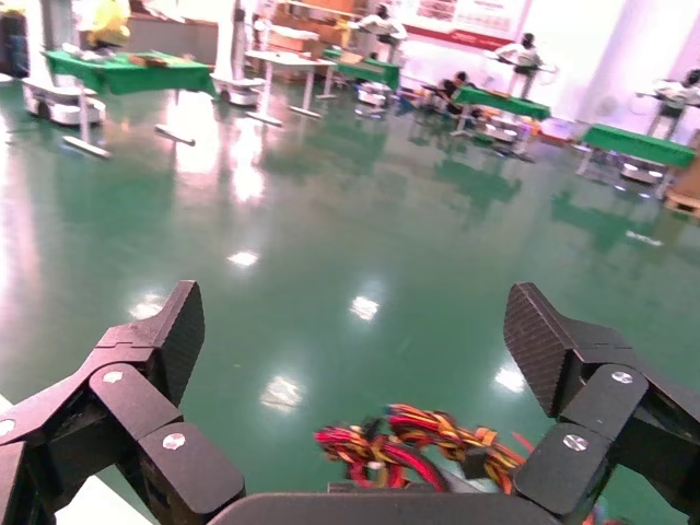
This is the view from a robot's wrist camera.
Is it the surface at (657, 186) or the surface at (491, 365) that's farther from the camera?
The more distant is the surface at (657, 186).
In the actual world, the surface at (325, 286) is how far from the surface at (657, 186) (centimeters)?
Straight line: 442 centimetres.
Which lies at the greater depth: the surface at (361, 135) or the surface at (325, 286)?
Probably the surface at (361, 135).
